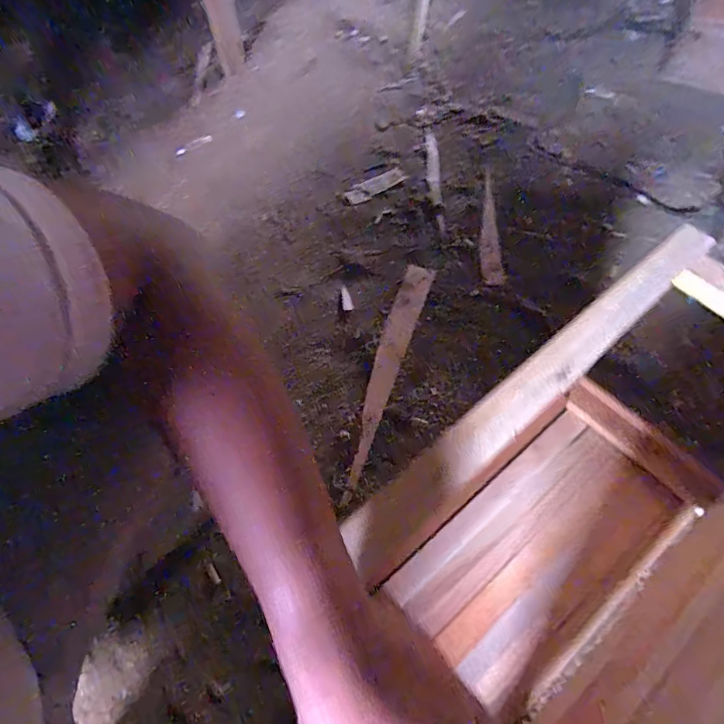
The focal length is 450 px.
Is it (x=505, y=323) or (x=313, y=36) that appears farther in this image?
(x=313, y=36)

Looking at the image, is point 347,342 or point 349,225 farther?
point 349,225

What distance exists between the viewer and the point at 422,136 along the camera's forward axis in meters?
1.029

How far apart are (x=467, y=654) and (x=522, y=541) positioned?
0.544 ft

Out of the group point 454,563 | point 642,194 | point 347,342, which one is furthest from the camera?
point 642,194

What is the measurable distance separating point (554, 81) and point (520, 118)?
154mm

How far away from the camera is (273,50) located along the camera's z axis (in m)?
1.123

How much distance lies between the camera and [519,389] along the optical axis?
38.2 cm

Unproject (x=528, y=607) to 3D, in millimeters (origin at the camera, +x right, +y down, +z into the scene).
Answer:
(223, 329, 598)

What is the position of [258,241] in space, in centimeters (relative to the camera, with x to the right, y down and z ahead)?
(-20.3, -23.7, 87.5)

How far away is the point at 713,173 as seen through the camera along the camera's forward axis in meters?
0.915

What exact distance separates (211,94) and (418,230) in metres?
0.630

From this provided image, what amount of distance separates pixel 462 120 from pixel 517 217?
306mm

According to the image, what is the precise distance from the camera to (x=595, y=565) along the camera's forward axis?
617mm

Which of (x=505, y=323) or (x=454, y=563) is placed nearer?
(x=454, y=563)

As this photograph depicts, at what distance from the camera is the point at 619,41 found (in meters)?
1.069

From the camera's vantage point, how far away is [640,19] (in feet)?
3.589

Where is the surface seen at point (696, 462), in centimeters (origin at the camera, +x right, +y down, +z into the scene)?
(50.8, 15.3, 67.7)

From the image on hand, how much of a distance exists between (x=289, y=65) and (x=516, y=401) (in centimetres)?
112.2

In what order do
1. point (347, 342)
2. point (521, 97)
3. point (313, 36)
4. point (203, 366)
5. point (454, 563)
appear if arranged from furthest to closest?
point (313, 36) > point (521, 97) > point (347, 342) > point (203, 366) > point (454, 563)

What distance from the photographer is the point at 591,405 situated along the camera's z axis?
71.3 centimetres

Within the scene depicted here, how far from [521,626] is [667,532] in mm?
253

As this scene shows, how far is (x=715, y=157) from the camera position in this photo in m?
0.934
